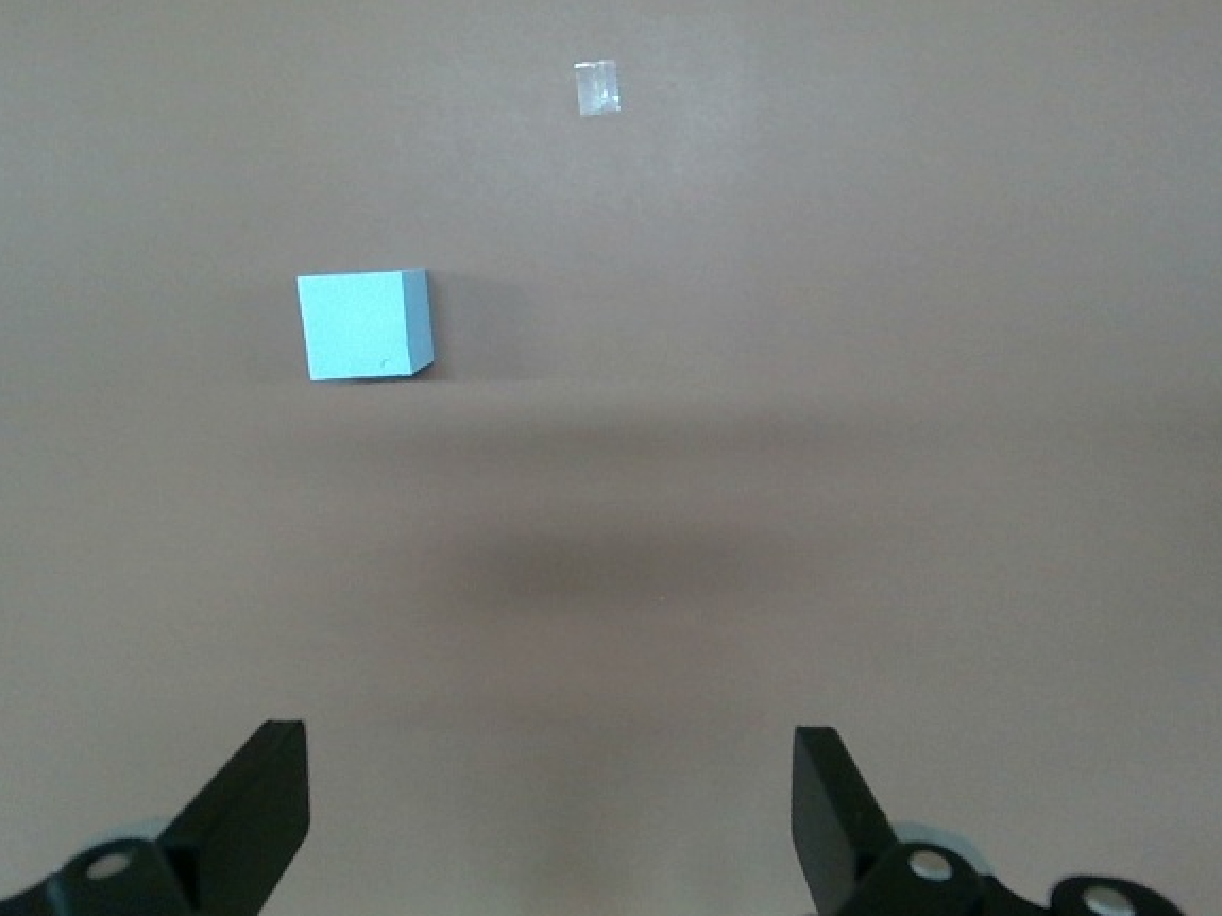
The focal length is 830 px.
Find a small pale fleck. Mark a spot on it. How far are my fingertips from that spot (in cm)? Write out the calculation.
Where the fingertips would meet: at (554, 741), depth ≈ 16.4 cm
Small pale fleck: at (593, 90), depth ≈ 48.9 cm
Ahead = object depth - fingertip depth = 48.9 - 16.4 = 32.5 cm
Right of the fingertips ≈ 0.3 cm
Down from the fingertips ≈ -26.5 cm
Straight-line distance = √(ahead² + right² + down²) = √(32.5² + 0.3² + (-26.5)²) = 41.9 cm
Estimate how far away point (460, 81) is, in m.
0.490
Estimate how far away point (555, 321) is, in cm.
52.4
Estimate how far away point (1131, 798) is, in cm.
59.5
